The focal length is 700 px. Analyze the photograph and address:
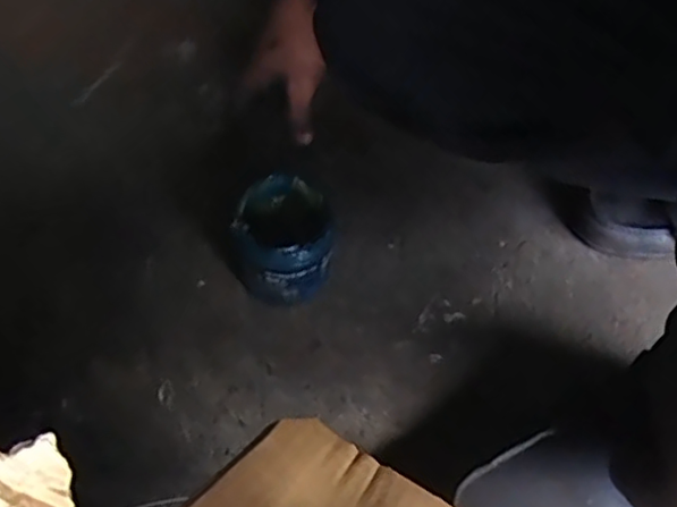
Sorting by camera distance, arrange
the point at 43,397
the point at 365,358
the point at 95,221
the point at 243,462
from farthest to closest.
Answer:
the point at 95,221
the point at 365,358
the point at 43,397
the point at 243,462

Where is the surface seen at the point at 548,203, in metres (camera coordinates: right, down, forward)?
(0.229, -0.055, 0.766)

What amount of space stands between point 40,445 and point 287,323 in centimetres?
36.6

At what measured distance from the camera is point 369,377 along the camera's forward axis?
0.66m

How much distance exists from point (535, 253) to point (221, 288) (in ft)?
1.08

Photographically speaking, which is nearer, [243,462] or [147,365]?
[243,462]

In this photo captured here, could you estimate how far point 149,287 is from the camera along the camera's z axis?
69.0 cm

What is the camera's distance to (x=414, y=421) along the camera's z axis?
641 millimetres

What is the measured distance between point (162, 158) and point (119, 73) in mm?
120

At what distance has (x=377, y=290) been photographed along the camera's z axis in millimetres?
700

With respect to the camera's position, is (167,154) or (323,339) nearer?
(323,339)

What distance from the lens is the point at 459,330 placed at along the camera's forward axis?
69.0 cm

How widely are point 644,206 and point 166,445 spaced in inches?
20.51

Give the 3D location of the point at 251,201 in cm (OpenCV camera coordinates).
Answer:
(-8.1, -4.8, 64.0)

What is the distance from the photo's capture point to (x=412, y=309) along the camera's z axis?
2.277 ft

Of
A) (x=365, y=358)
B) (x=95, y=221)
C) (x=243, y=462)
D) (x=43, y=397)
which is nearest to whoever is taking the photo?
(x=243, y=462)

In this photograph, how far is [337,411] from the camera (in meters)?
0.63

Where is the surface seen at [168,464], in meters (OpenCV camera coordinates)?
(-0.146, 0.181, 0.597)

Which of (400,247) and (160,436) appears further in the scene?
(400,247)

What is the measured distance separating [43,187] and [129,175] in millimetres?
94

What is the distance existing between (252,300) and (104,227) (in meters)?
0.20

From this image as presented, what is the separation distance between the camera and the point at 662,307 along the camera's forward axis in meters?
0.72

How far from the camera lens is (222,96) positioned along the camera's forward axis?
796 millimetres
